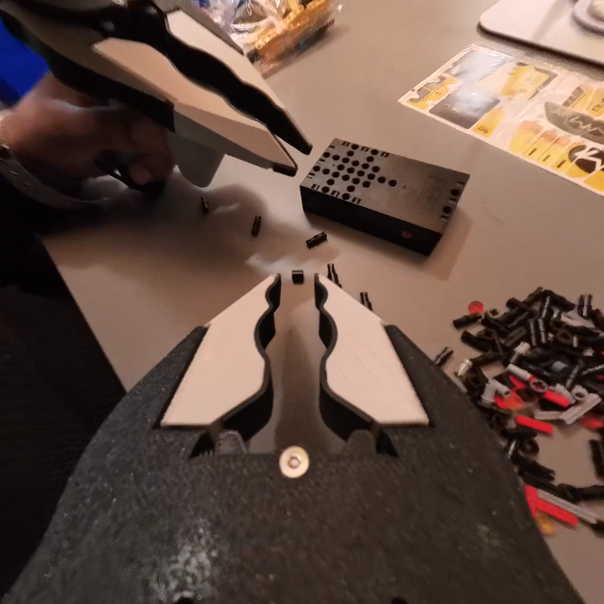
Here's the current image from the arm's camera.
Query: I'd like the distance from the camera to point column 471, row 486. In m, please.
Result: 0.052 metres
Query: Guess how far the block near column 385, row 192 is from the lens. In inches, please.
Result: 6.9 inches
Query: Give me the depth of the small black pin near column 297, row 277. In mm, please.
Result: 181 millimetres
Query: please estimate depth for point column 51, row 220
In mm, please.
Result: 233 millimetres
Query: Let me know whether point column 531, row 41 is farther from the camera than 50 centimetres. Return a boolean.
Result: false
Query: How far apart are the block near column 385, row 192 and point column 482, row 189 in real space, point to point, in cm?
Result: 8.7 centimetres
